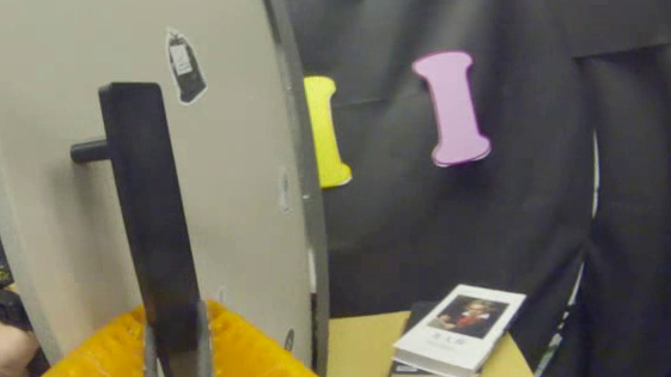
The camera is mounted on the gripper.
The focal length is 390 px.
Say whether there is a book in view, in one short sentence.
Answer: Yes, a book is lying on a surface near the bottom of the photo.
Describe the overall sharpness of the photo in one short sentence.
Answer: The photo is slightly soft and grainy, but the main objects are still easy to make out.
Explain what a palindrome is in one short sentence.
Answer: A palindrome is a word or phrase that reads the same forwards and backwards.
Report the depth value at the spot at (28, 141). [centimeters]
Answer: 9.1
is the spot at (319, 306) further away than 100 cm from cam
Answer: no
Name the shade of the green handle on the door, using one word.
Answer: Black
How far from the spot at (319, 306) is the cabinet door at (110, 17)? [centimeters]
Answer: 47.1
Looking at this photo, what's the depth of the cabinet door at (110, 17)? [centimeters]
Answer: 13.7
